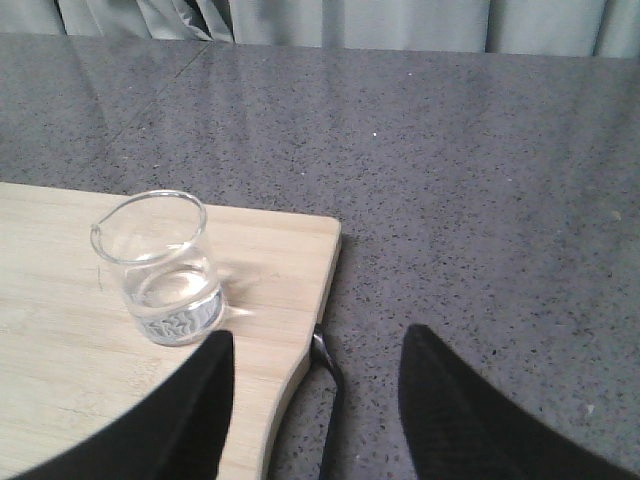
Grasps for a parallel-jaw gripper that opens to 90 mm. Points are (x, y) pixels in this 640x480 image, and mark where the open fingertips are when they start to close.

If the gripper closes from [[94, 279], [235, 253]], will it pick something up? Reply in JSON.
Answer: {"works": true}

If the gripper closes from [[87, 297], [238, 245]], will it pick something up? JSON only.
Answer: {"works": true}

